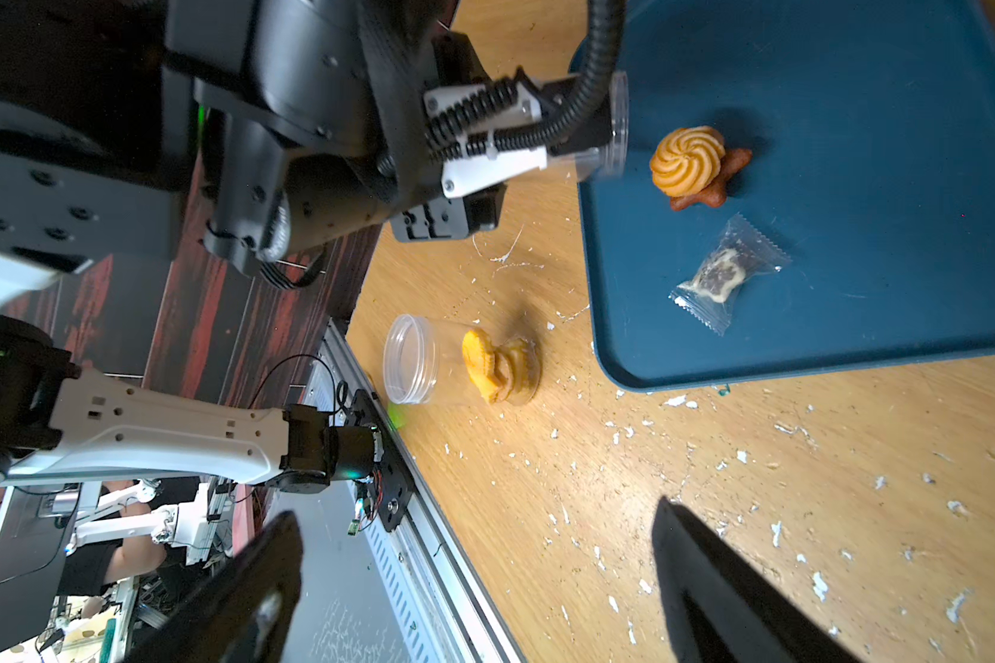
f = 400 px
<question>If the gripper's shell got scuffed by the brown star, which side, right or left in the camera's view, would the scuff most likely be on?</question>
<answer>right</answer>
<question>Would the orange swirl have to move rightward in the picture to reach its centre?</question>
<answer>no</answer>
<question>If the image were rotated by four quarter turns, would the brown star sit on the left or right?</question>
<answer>right</answer>
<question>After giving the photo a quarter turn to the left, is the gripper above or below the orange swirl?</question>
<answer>below</answer>
